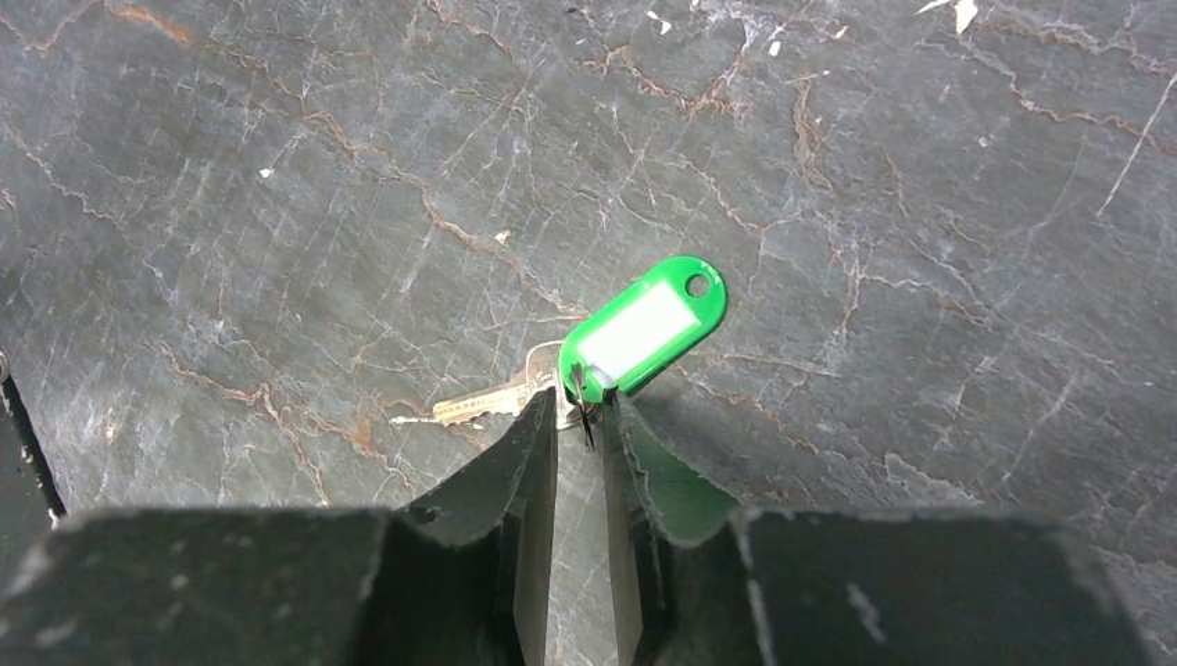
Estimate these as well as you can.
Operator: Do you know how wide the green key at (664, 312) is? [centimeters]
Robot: Close to 2.2 cm.
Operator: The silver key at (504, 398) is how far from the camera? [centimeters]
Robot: Depth: 17.2 cm.
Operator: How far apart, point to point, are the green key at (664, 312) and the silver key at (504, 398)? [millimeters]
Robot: Just about 53 mm.
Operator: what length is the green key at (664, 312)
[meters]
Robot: Best guess, 0.049 m.
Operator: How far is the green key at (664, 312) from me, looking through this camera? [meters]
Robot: About 0.155 m from the camera.
